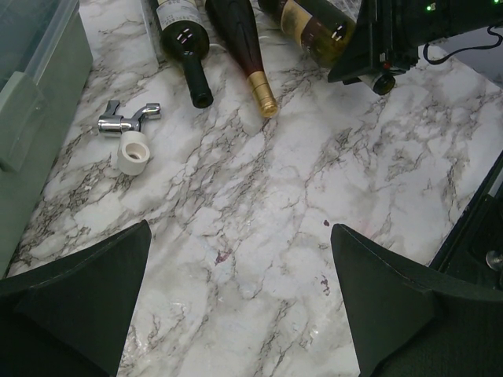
**Nudging the white cap at <134, 153> sideways with fingers on its right side in the camera's view: toward the gripper or away from the gripper?**
Away from the gripper.

**If objects were handed over in order from the top of the image to the bottom, which of the white cap at <134, 153> or the green wine bottle at <184, 35> would be handed over last?**
The white cap.

